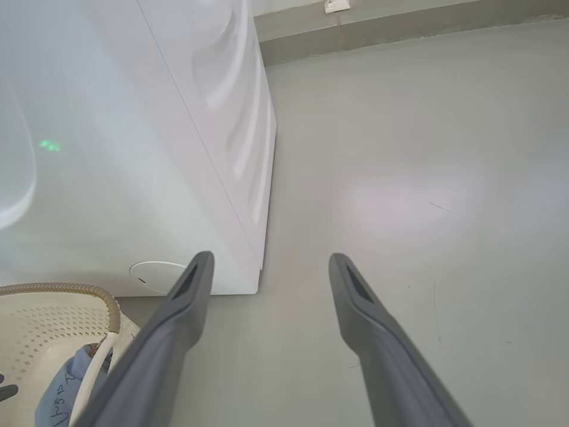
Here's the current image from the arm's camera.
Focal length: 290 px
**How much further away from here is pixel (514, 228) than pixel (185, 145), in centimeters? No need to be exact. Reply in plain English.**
My estimate is 18 cm.

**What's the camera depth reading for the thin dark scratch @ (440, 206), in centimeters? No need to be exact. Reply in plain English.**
Its depth is about 46 cm.

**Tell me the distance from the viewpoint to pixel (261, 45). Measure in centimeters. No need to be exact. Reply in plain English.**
The depth is 80 cm.

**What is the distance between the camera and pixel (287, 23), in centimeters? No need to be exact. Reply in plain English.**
Depth: 85 cm.

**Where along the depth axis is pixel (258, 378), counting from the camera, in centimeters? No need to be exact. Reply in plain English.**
34 cm or so.

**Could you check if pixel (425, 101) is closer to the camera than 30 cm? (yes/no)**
No.

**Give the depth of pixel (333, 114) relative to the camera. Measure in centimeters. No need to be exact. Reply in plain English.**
That's 67 cm.

